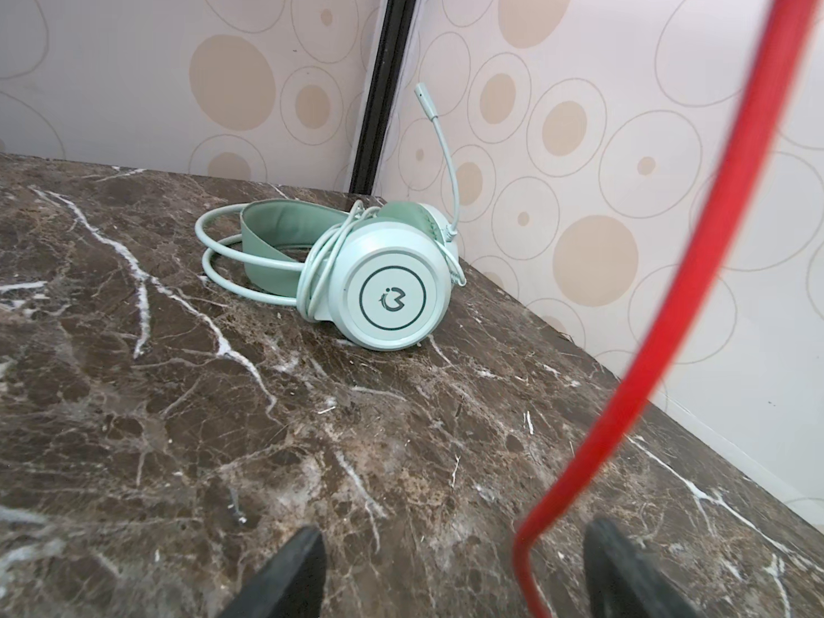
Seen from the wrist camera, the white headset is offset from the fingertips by 2.1 in left.
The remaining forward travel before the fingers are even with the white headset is 8.0 in.
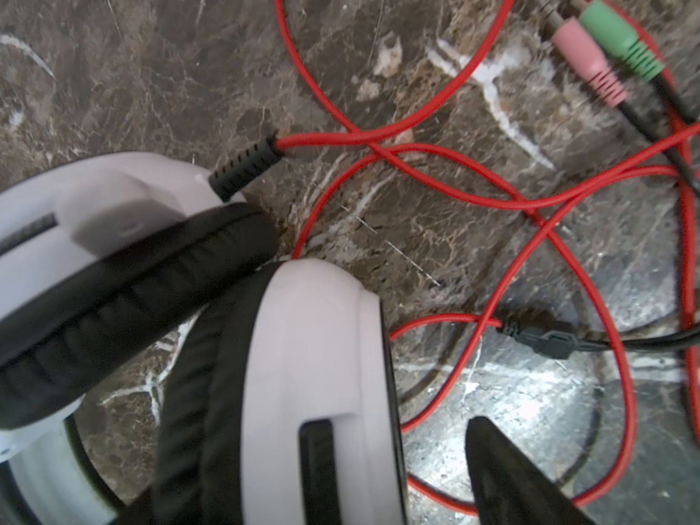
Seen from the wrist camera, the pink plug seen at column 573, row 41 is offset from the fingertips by 3.4 in right.
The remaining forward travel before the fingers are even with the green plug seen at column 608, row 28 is 2.8 in.
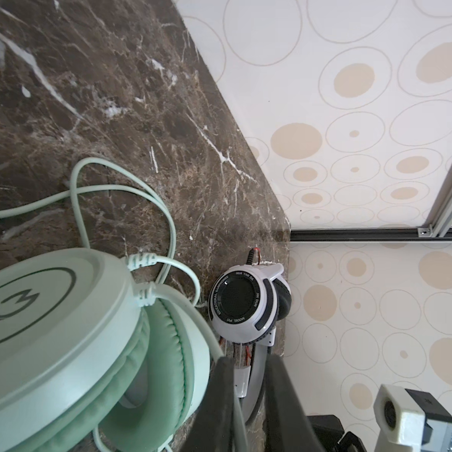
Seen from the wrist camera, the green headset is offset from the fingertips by 2.8 in left.
